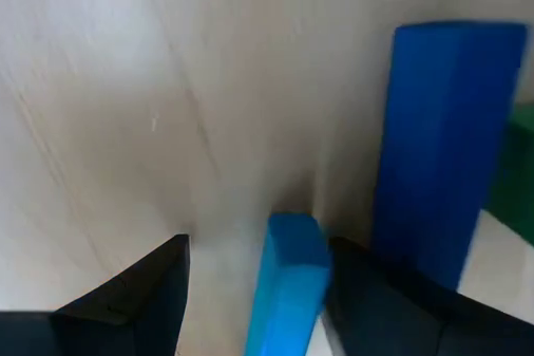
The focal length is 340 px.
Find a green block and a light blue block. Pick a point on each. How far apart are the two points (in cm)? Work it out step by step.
Green block: at (532, 158), depth ≈ 8.1 cm
Light blue block: at (285, 301), depth ≈ 9.2 cm
Gap in the image plane ≈ 6.8 cm
Depth gap = 9.2 - 8.1 = 1.1 cm
Straight-line distance = √(gap in the image plane² + depth gap²) = √(6.8² + 1.1²) = 6.9 cm
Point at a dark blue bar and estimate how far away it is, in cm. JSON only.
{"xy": [450, 137], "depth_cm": 7.5}
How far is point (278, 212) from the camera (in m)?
0.106
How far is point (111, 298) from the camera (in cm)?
6.6
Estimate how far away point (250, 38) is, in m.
0.084
